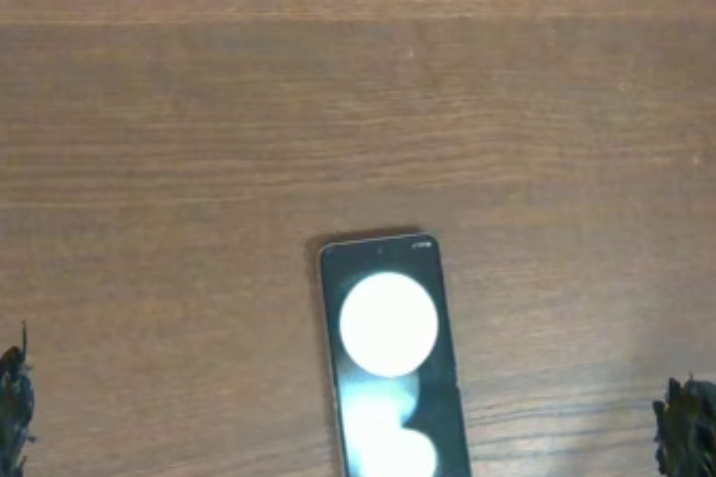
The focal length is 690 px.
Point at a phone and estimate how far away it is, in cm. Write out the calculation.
Position in the image: (387, 317)
Edge pixels: (336, 398), (458, 384)
Apparent span = sqrt((458 - 336)**2 + (398 - 384)**2) = 123 px
True span ~ 7.0 cm
Depth = focal length * true span / apparent span = 690 * 7.0 / 123 = 39.3 cm
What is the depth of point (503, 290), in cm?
41.0
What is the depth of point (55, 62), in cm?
37.7
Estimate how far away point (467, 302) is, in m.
0.403
